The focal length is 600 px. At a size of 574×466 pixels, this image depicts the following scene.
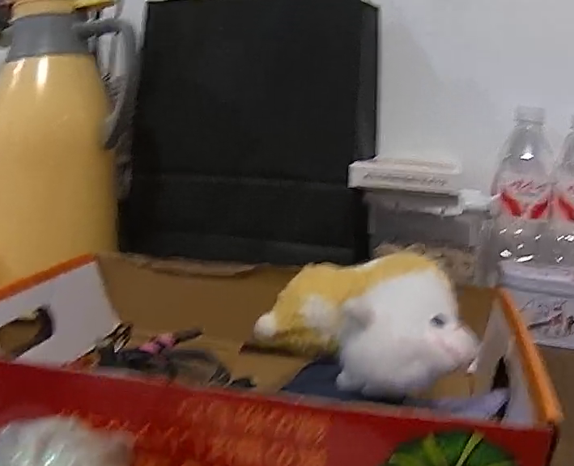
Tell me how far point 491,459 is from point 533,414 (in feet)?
0.114

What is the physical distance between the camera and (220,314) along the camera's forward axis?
46.5cm

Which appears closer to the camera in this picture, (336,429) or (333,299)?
(336,429)

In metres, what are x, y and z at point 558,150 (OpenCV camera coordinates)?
(0.290, -0.101, 0.607)

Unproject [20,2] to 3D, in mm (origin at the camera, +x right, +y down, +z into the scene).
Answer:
(-256, -237, 520)

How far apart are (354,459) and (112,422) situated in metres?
0.103

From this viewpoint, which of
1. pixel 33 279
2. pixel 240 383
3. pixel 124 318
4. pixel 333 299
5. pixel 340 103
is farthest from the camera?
pixel 340 103

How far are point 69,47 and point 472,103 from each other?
0.421 m

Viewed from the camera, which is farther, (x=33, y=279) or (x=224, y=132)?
(x=224, y=132)

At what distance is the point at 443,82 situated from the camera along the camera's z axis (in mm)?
645

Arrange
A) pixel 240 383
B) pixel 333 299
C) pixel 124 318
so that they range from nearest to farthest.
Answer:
pixel 333 299 → pixel 240 383 → pixel 124 318

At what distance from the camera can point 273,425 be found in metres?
0.220

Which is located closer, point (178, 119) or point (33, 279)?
point (33, 279)

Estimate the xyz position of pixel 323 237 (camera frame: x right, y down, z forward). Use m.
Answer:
(0.035, 0.004, 0.587)

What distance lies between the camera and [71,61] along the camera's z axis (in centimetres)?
53.3

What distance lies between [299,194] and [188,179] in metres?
0.124

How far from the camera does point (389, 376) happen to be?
257mm

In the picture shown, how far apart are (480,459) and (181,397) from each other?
0.117m

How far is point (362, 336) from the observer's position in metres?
0.262

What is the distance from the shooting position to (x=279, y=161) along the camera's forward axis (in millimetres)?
597

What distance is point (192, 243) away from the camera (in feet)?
2.083

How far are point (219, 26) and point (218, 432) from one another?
487mm

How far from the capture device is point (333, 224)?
0.581 meters
